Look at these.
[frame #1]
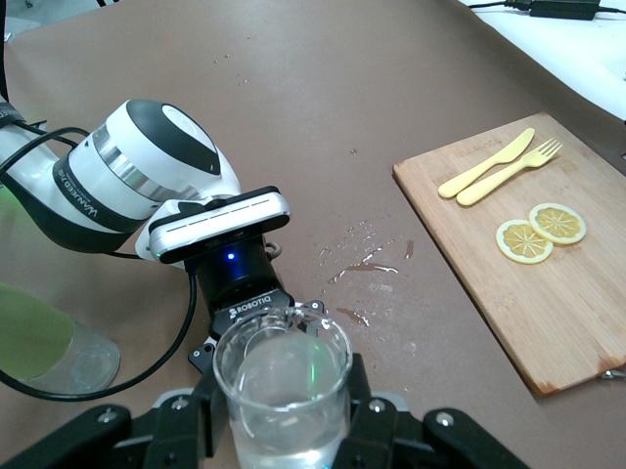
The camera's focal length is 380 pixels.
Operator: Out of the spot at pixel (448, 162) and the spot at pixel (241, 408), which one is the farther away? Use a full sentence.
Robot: When the spot at pixel (448, 162) and the spot at pixel (241, 408) are compared by camera distance, the farther is the spot at pixel (448, 162).
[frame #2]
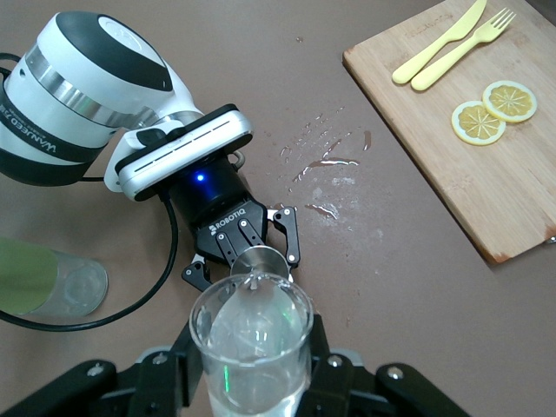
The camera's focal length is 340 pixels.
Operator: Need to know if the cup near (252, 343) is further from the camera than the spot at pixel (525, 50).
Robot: No.
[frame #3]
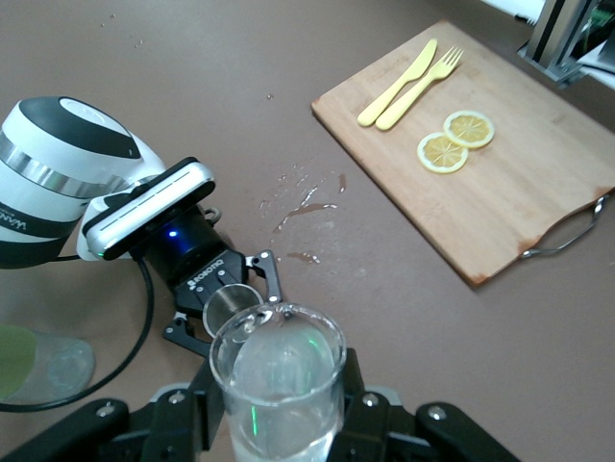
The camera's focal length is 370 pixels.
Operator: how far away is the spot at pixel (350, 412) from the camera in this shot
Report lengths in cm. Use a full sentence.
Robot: The spot at pixel (350, 412) appears at a camera distance of 10.9 cm.
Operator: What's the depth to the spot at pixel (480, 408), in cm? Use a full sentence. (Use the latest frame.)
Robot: The spot at pixel (480, 408) has a depth from the camera of 35.4 cm.
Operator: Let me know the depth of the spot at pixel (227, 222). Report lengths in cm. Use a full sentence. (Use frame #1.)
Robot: From the lens, the spot at pixel (227, 222) is about 28.7 cm away.
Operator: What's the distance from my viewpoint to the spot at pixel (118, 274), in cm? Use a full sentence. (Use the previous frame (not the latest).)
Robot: Judging by eye, the spot at pixel (118, 274) is 43.0 cm from the camera.
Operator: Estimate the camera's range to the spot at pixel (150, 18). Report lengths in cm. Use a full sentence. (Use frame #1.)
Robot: The distance from the camera to the spot at pixel (150, 18) is 105.8 cm.
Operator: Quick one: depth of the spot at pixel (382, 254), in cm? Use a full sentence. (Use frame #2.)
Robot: Relative to the camera, the spot at pixel (382, 254) sits at a depth of 38.3 cm.
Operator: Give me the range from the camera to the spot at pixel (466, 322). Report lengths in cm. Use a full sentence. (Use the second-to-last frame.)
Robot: Relative to the camera, the spot at pixel (466, 322) sits at a depth of 34.6 cm.
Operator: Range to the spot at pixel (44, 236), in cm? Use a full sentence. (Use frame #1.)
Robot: The distance from the camera to the spot at pixel (44, 236) is 60.3 cm.
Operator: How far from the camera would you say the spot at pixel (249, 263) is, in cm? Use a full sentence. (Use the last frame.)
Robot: The camera sees the spot at pixel (249, 263) at a depth of 36.3 cm.
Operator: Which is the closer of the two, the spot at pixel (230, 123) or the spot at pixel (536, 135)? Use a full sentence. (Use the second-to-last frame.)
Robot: Measured from the camera, the closer of the spot at pixel (230, 123) and the spot at pixel (536, 135) is the spot at pixel (230, 123).
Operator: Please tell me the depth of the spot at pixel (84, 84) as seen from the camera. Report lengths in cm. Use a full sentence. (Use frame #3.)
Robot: The photo places the spot at pixel (84, 84) at a depth of 68.9 cm.
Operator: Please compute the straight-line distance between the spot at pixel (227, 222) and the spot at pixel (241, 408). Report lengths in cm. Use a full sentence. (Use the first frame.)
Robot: The distance separating the spot at pixel (227, 222) and the spot at pixel (241, 408) is roughly 17.8 cm.
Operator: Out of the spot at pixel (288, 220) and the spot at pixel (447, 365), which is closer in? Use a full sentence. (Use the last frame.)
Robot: In the comparison between the spot at pixel (288, 220) and the spot at pixel (447, 365), the closer to the camera is the spot at pixel (447, 365).
